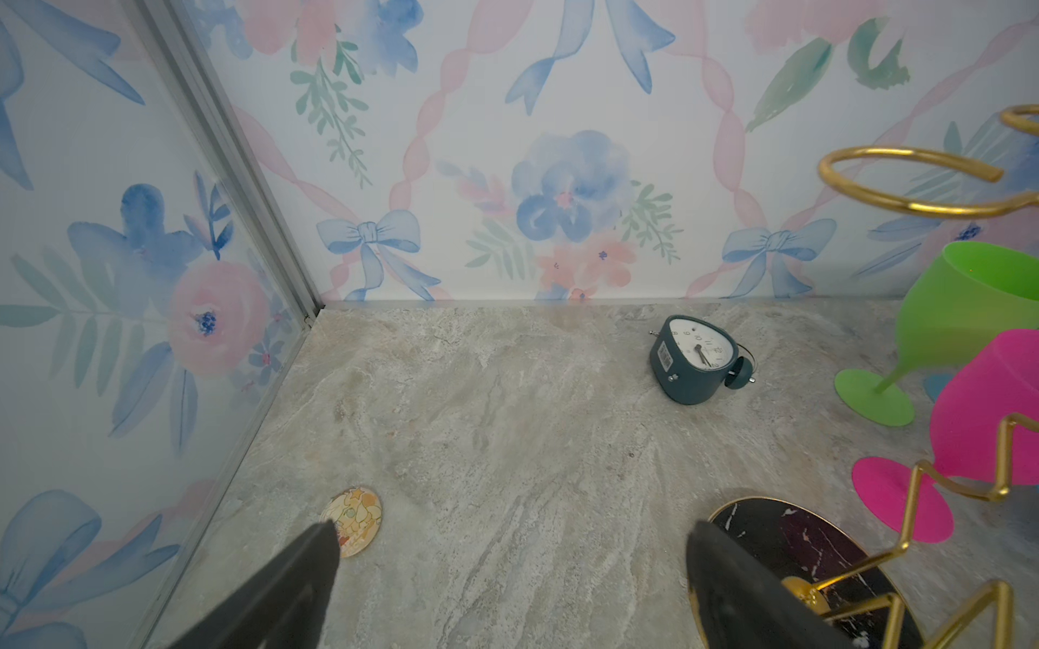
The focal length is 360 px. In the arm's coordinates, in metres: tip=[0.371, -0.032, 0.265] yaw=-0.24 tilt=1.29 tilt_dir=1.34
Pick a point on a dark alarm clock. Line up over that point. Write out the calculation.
Dark alarm clock: at (694, 359)
Spot straight below the gripper: below the picture
Error right in the picture ≈ 0.199 m
Error up in the picture ≈ 0.237 m
Picture right, in the arm's axes = (cos(yaw), sin(yaw)) = (cos(-0.24), sin(-0.24)) = (0.971, -0.238)
Picture up, in the arm's axes = (-sin(yaw), cos(yaw)) = (0.238, 0.971)
Move = error right × picture right + error up × picture up = 0.199 × (0.971, -0.238) + 0.237 × (0.238, 0.971) = (0.250, 0.183) m
Goal = tip + move = (0.371, -0.032) + (0.250, 0.183) = (0.621, 0.151) m
Distance to move = √(0.250² + 0.183²) = 0.310 m
Lined up before moving (within 0.02 m)? 0.310 ≥ 0.02, so no
